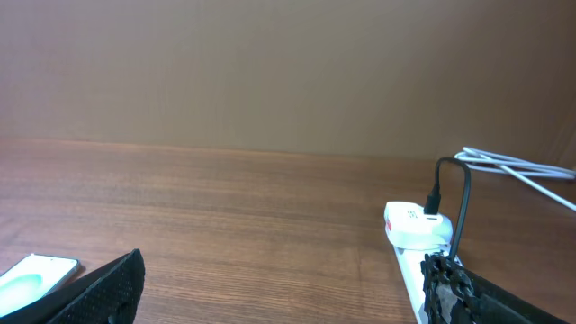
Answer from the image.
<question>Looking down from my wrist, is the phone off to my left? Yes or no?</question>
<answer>Yes.</answer>
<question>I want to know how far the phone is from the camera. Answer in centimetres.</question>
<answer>About 31.5 cm.</answer>
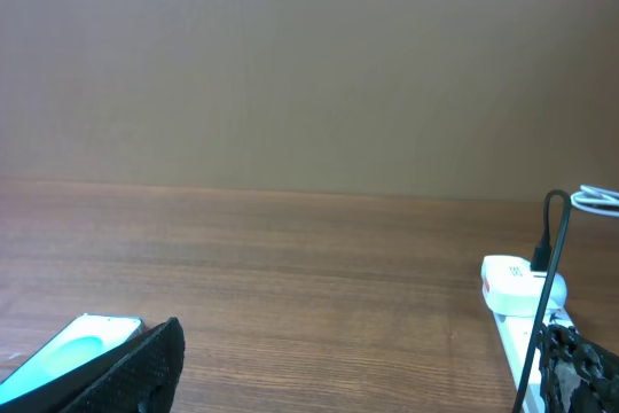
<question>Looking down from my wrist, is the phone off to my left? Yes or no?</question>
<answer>Yes.</answer>
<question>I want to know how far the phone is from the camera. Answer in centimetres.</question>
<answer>About 33.1 cm.</answer>
